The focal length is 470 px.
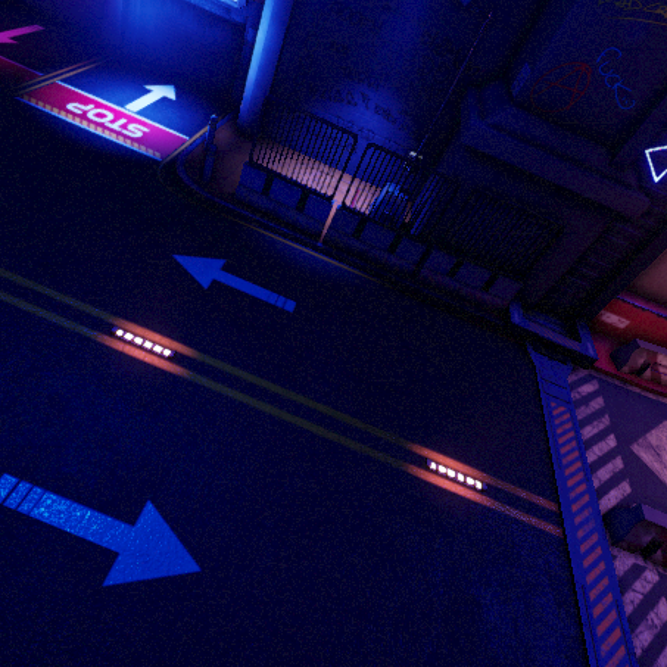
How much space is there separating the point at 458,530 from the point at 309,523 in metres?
2.65

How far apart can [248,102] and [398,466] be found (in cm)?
1175

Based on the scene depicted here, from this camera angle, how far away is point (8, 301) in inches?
313

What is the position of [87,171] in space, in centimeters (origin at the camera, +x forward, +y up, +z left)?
(1106, 402, 610)

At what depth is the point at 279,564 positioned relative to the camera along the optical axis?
22.6 feet

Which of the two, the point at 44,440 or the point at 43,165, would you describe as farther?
the point at 43,165

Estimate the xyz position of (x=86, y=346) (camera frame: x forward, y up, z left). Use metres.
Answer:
(7.95, -0.21, 4.30)

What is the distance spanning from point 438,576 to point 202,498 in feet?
12.5

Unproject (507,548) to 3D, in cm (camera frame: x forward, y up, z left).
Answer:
(848, -361, -291)

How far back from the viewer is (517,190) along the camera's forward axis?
37.6 ft

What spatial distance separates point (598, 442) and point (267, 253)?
8.77 meters

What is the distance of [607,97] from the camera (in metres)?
10.2

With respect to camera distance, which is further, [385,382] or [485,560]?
[385,382]

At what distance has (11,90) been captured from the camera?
12.2 m

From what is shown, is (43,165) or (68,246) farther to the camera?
(43,165)

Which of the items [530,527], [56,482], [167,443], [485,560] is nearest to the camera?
[56,482]

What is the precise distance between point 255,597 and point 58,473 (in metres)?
3.20

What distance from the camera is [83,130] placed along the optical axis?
478 inches

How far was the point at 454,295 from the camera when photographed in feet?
41.9

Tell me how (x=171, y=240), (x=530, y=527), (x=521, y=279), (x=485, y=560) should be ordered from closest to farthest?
(x=485, y=560) < (x=530, y=527) < (x=171, y=240) < (x=521, y=279)

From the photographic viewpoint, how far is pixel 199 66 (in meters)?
16.4

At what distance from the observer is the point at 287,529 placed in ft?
23.8

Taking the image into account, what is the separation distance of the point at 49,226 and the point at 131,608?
7.51 meters
